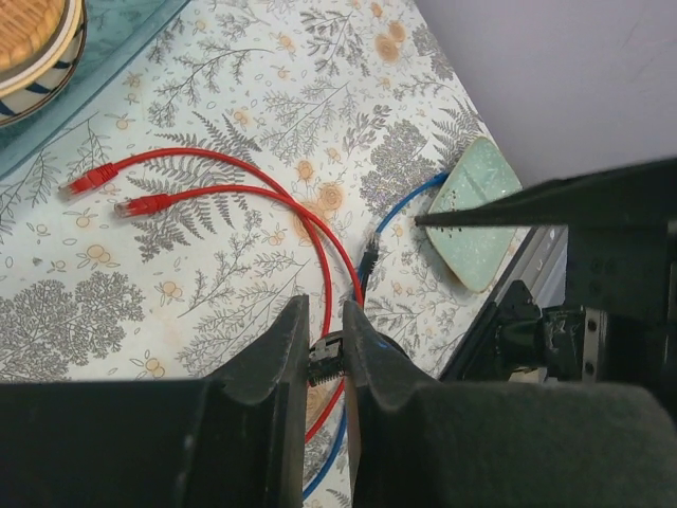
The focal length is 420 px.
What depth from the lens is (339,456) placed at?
0.393 meters

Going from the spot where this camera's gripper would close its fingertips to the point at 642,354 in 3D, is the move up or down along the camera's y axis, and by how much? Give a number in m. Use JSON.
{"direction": "down", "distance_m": 0.022}

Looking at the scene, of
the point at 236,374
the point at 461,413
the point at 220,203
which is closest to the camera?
the point at 461,413

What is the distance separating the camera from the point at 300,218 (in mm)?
415

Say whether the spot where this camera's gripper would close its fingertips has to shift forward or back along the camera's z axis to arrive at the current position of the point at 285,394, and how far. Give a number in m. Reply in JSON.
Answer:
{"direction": "back", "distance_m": 0.082}

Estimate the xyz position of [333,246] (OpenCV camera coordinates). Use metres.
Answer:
(0.004, -0.012, 0.434)

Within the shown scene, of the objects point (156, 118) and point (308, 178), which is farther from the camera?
point (308, 178)

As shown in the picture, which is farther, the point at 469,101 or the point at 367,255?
the point at 469,101

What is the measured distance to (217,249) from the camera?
36.4 cm

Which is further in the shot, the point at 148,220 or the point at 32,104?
the point at 148,220

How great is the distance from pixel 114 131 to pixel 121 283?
123 mm

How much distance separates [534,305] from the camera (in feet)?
1.976

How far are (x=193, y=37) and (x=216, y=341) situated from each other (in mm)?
282

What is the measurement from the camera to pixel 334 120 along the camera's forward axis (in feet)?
1.530

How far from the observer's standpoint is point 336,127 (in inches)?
18.37

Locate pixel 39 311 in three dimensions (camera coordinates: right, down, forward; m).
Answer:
(-0.202, 0.037, 0.285)

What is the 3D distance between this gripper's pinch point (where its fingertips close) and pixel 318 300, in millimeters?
264

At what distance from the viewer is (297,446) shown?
88mm

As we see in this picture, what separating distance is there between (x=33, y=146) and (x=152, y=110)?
13.4cm

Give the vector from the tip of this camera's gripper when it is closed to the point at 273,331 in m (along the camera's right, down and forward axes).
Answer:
(-0.013, 0.001, -0.042)

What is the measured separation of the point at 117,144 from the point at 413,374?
1.098 feet

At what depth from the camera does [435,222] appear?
17.6 centimetres

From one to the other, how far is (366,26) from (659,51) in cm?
35.7

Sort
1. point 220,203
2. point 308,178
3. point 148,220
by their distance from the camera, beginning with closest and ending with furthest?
point 148,220 < point 220,203 < point 308,178

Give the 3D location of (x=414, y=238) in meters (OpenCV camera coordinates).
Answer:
(0.101, -0.023, 0.502)

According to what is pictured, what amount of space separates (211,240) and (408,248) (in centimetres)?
23.8

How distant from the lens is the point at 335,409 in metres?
0.401
